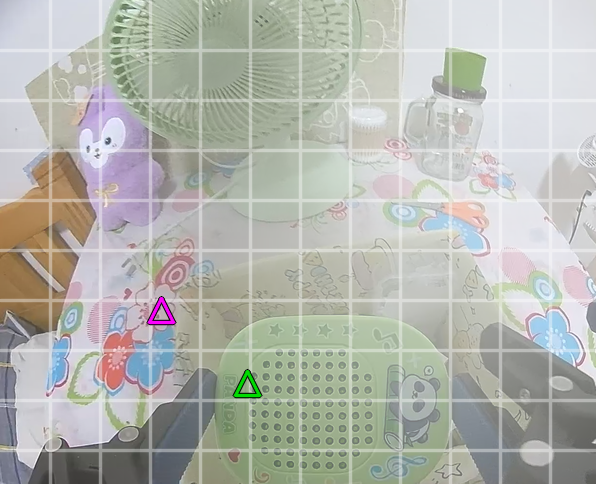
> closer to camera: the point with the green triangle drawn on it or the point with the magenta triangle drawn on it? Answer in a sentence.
Weighing the point with the green triangle drawn on it against the point with the magenta triangle drawn on it for camera distance, the nearer is the point with the green triangle drawn on it.
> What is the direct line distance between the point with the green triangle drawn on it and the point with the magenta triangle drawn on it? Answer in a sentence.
The distance of the point with the green triangle drawn on it from the point with the magenta triangle drawn on it is about 23.7 centimetres.
